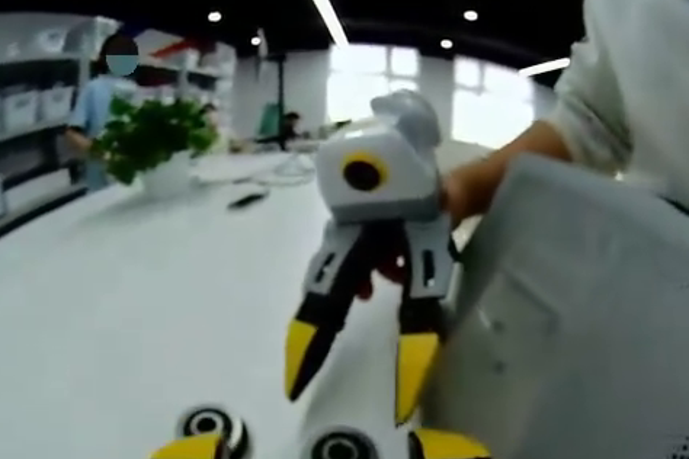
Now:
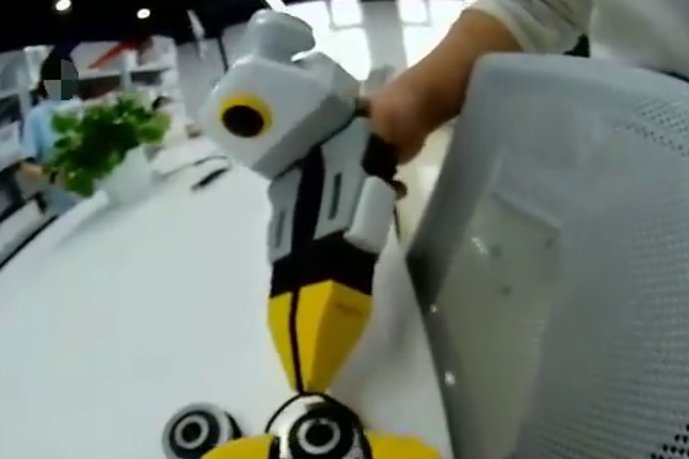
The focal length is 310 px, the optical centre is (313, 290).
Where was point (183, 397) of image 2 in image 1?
[195, 395]
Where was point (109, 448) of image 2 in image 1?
[115, 424]
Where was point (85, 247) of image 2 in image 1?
[114, 232]
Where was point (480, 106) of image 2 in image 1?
[511, 197]
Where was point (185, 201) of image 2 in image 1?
[221, 215]
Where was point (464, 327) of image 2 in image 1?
[456, 387]
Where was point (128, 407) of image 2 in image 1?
[141, 392]
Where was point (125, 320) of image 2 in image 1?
[149, 313]
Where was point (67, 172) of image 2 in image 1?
[113, 154]
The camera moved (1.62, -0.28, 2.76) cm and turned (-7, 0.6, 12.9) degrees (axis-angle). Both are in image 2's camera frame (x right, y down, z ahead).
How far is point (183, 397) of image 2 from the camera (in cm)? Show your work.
Same point in image 1: (195, 395)
Lens distortion: too large to triangulate
Depth ≈ 18.2 cm
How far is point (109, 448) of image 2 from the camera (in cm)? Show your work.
Same point in image 1: (115, 424)
Lens distortion: too large to triangulate
Depth ≈ 15.3 cm
